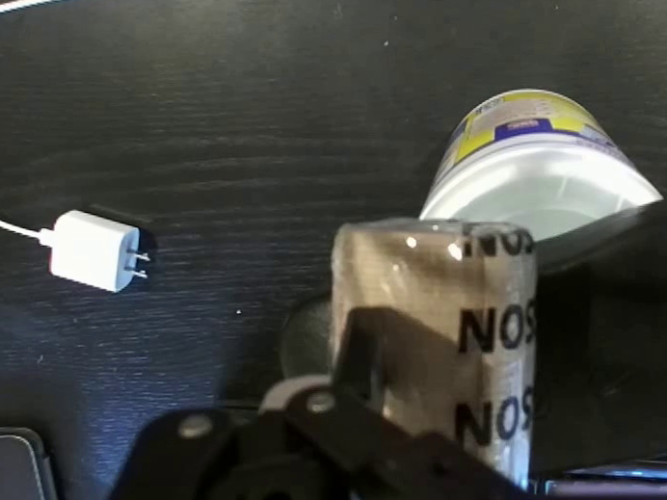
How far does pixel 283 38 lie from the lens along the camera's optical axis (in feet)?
1.45

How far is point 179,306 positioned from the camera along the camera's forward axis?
51.8 centimetres

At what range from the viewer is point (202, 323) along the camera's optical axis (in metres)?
0.52

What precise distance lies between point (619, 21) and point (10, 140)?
0.39 metres

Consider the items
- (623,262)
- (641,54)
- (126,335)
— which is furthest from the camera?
(126,335)

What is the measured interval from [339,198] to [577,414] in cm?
28.9

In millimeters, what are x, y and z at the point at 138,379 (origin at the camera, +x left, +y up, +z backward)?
(140, -95, -545)

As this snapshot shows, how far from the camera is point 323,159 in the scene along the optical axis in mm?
460

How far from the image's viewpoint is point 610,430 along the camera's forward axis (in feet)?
0.64

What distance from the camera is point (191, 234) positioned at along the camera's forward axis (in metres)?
0.50

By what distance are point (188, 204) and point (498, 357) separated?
366mm

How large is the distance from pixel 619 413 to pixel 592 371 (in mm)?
16

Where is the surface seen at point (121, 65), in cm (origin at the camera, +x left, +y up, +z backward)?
(12.9, 11.5, -47.0)

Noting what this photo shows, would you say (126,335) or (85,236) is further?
(126,335)

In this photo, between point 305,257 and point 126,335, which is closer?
point 305,257

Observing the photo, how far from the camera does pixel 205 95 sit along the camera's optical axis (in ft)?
1.52

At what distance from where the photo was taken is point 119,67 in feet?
1.54

